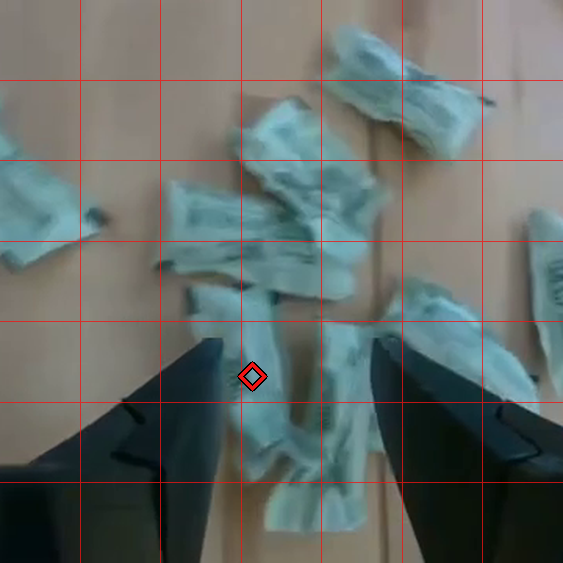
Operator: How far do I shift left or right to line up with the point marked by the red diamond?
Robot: 0.5 inches to the left.
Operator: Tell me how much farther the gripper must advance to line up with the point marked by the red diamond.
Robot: 0.7 inches.
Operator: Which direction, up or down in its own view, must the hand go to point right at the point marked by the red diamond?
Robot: Down.
